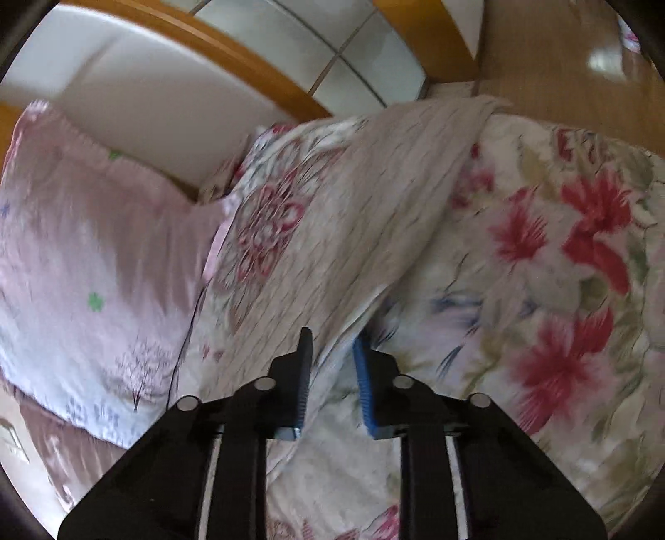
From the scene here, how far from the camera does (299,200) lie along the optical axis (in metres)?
0.178

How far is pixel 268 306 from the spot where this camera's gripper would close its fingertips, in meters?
0.052

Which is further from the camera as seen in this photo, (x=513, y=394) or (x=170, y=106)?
(x=170, y=106)

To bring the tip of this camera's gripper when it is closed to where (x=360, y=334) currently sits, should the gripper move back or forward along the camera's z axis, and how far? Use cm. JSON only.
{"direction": "back", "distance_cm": 2.3}

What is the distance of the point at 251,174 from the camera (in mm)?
246

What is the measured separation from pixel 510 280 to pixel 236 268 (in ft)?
0.651

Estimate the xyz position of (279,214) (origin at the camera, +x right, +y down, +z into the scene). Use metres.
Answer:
(-0.040, -0.043, 0.190)

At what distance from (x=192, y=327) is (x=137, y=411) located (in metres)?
0.200

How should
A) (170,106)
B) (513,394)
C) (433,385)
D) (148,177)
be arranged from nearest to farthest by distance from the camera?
(513,394)
(433,385)
(148,177)
(170,106)

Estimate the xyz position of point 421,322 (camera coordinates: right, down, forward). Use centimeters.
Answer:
(3.6, 2.1, 9.7)

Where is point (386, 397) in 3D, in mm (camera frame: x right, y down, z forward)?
(17, 39, 71)

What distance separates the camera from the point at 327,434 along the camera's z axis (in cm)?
10.6

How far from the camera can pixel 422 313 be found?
9.8 cm

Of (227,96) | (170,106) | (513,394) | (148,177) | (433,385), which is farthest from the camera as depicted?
(227,96)

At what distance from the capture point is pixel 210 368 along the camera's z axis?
0.194 meters

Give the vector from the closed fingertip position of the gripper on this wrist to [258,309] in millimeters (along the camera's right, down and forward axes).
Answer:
(-51, -10, 37)

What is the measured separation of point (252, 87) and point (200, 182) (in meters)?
0.208

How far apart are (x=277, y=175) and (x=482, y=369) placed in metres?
0.206

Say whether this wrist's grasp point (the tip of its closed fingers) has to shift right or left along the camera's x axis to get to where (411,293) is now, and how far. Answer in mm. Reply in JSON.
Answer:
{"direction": "right", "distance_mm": 32}

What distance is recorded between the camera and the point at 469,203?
0.098m

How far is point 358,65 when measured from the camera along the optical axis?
62.9cm

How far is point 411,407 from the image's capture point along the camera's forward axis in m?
0.066

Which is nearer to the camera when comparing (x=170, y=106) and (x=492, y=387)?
(x=492, y=387)

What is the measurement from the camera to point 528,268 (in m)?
0.076

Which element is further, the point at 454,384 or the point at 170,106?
the point at 170,106

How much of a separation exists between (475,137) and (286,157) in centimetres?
16.1
